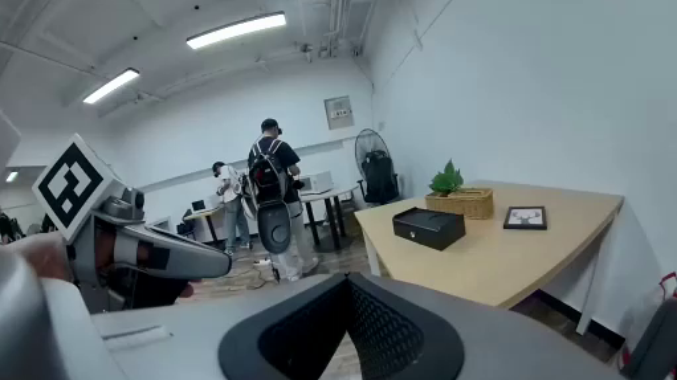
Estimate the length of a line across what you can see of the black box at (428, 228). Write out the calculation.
Physical size ~ 26.4 cm
Endpoints: (393, 223), (464, 235)
Size in the image = sqrt((464 - 393)**2 + (235 - 223)**2) = 72 px
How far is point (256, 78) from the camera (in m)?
3.194
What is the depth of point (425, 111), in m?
1.979
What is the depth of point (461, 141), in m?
1.538
